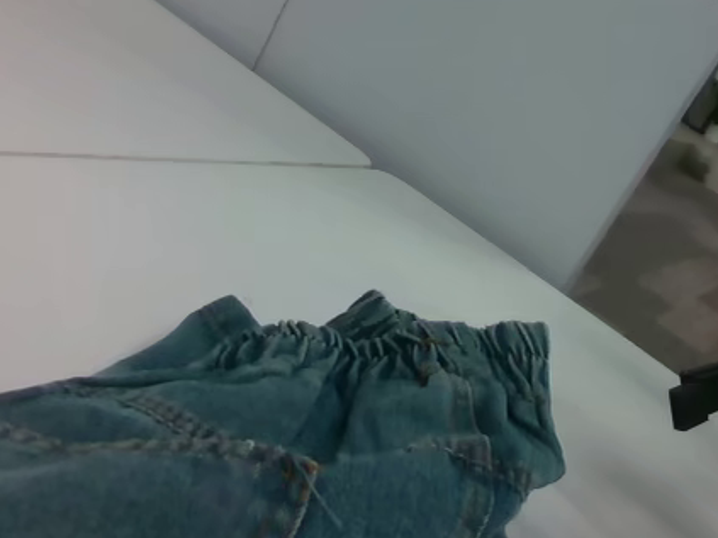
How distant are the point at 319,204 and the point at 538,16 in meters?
0.28

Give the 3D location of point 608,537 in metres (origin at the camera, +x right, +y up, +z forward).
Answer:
(0.126, -0.135, 0.526)

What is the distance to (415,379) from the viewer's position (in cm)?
45.9

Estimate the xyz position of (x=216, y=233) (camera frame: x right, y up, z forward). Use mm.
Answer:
(-85, 21, 621)

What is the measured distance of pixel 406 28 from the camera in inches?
37.49

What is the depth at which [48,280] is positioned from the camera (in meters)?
0.48

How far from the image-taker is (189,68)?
0.91m

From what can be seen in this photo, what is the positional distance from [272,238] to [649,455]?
10.79 inches

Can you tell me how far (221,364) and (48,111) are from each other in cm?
26.7

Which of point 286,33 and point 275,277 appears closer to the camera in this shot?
point 275,277

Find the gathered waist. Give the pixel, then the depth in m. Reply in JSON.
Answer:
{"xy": [418, 352], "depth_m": 0.470}

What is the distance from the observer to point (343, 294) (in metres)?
0.64

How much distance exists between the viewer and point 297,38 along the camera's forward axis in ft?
3.31

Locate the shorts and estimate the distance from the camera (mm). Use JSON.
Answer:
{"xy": [214, 470], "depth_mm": 361}

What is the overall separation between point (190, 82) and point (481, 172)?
269 millimetres

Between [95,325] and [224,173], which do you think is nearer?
[95,325]

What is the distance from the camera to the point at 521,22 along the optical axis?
89.9cm

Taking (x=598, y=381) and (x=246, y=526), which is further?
(x=598, y=381)

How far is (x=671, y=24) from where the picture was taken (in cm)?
84.4
